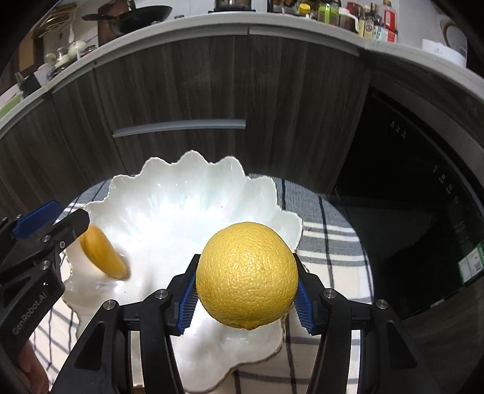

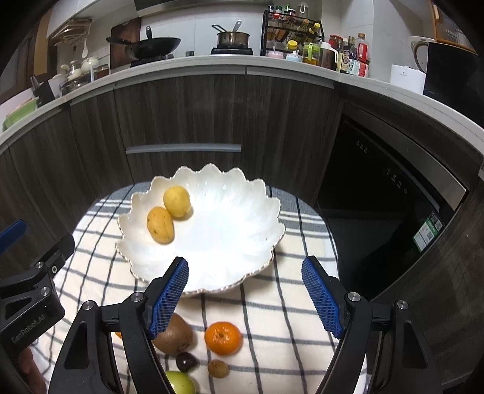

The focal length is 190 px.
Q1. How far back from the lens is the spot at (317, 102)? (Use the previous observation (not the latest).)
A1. Roughly 53 cm.

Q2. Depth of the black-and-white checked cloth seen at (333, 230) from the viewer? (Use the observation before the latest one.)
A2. The black-and-white checked cloth seen at (333, 230) sits about 26 cm away.

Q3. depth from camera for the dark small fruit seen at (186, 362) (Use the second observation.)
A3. 16 cm, roughly.

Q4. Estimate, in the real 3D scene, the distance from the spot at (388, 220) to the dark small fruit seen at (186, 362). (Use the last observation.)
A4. It's about 54 cm.

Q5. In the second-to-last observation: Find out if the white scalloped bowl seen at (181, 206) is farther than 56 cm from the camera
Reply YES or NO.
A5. NO

